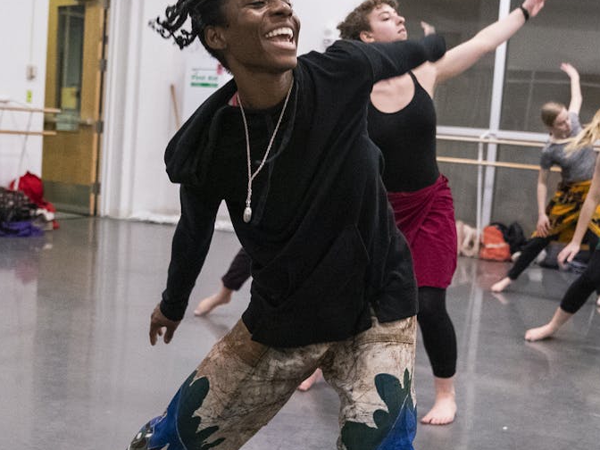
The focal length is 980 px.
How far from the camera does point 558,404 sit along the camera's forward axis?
372cm

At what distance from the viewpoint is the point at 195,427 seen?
200 cm

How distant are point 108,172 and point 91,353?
6.49 m

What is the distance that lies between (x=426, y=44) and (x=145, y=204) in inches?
338

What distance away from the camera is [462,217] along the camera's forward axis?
30.9ft

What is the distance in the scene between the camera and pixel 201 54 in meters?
10.4

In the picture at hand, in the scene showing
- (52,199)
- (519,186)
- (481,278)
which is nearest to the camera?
(481,278)

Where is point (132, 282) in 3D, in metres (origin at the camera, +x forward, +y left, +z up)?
(6.09, 1.01, -0.35)

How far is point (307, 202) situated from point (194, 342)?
2.82 meters

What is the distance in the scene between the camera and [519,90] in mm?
9247

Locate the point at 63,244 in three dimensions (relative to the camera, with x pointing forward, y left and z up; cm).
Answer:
(781, 182, -15)

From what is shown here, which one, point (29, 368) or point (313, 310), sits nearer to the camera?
point (313, 310)

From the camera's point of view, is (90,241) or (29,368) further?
(90,241)

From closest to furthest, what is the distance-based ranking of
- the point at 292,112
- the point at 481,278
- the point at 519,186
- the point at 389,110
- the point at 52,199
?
1. the point at 292,112
2. the point at 389,110
3. the point at 481,278
4. the point at 519,186
5. the point at 52,199

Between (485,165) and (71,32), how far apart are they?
4623mm

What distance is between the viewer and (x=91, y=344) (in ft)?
14.2

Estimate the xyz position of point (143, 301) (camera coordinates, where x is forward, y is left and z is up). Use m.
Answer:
(5.45, 0.85, -0.42)

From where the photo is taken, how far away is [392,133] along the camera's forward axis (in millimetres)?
3031

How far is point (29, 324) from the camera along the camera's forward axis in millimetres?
4658

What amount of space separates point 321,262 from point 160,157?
8.90m

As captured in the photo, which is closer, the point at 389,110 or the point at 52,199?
the point at 389,110

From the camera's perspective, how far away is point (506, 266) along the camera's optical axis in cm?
817

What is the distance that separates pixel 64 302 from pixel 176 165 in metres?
3.61
